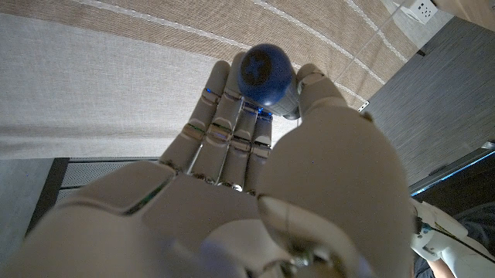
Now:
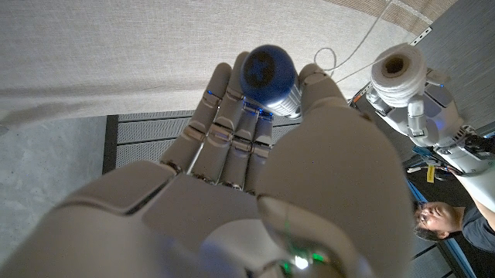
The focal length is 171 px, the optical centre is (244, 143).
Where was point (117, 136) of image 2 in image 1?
[62, 178]
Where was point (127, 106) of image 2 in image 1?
[83, 150]
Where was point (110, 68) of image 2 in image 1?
[72, 111]
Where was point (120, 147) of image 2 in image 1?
[63, 191]
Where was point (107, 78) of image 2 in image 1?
[66, 121]
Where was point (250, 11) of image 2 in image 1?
hidden
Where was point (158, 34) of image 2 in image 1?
[133, 87]
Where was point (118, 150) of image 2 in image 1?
[60, 195]
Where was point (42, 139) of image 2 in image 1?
out of view
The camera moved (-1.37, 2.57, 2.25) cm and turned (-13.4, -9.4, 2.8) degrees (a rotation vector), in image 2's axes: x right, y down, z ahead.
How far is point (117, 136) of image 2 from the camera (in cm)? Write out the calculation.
Same point in image 1: (62, 178)
Lens distortion: small
Without the rotation = (62, 178) rotated by (13.4, 9.4, -2.8) degrees = (117, 142)
Shift in y = 142 − 136 = 6 px, too small to triangulate
Estimated depth ≈ 125.2 cm
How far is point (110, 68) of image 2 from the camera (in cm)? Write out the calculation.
Same point in image 1: (72, 111)
Lens distortion: small, but non-square pixels can throw off triangulation
Estimated depth ≈ 50.7 cm
